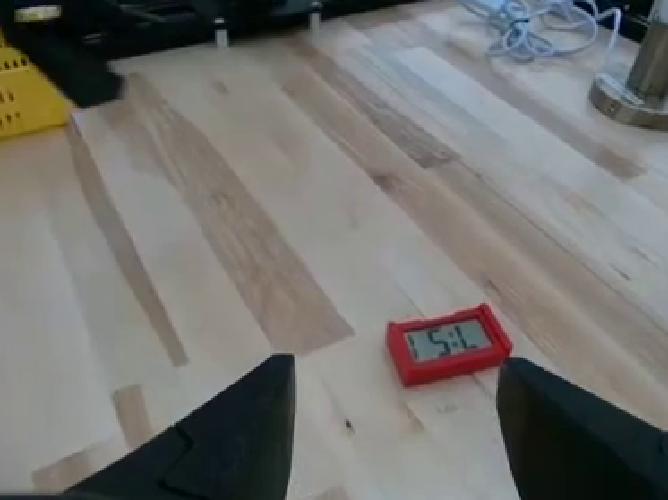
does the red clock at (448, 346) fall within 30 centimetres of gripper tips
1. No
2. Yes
2.
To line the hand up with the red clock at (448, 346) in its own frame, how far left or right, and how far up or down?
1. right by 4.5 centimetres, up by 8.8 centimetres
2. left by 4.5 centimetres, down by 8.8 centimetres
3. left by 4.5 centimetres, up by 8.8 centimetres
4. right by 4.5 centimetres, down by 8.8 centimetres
4.
